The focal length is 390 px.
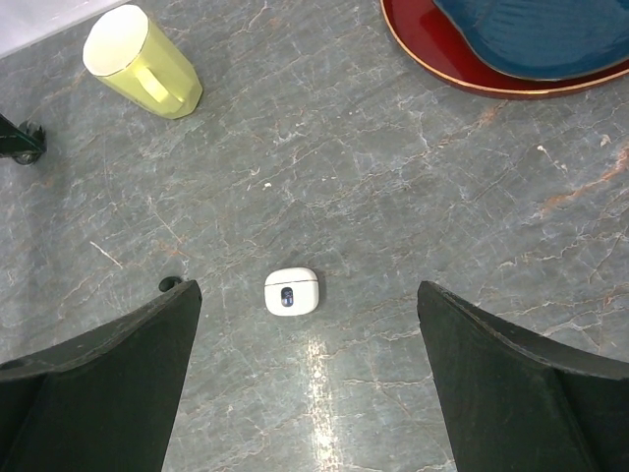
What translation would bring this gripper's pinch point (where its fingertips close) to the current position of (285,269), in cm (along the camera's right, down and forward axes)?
(-2.4, 1.1, 22.2)

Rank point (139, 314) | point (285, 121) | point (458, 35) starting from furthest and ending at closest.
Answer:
point (285, 121), point (458, 35), point (139, 314)

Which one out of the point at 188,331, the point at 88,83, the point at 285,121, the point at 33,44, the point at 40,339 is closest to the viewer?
the point at 188,331

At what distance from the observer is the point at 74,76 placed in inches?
22.75

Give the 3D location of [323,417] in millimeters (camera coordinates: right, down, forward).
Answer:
(10, 165, 349)

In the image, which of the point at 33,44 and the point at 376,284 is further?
the point at 33,44

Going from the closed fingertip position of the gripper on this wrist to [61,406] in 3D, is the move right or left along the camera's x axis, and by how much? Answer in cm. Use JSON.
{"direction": "left", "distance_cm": 4.2}

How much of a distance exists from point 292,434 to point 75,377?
1.069 ft

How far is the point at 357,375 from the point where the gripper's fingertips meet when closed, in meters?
0.229

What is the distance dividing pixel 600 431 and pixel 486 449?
4.1 centimetres

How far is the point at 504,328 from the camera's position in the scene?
95mm

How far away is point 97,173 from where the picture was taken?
20.28 inches

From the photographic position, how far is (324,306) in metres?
0.372

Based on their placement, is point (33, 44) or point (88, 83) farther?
point (33, 44)

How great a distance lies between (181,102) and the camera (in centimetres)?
44.5

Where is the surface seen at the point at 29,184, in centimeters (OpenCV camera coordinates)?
(-41.5, -7.7, 55.7)

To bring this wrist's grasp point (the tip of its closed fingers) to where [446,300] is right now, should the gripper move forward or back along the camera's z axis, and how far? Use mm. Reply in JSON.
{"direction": "back", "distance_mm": 30}

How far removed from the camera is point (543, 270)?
317 mm

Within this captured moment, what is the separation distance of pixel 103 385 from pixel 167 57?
0.408 m

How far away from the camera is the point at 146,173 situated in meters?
0.485

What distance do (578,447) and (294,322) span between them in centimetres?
32.5

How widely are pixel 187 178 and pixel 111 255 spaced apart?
0.449 ft

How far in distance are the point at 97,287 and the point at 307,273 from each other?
0.930ft

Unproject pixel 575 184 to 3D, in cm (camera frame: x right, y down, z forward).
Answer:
(22.3, -4.4, 32.3)

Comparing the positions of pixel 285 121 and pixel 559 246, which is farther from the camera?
pixel 285 121

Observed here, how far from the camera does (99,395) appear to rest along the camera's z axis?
0.259ft

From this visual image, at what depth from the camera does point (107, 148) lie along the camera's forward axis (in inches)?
20.43
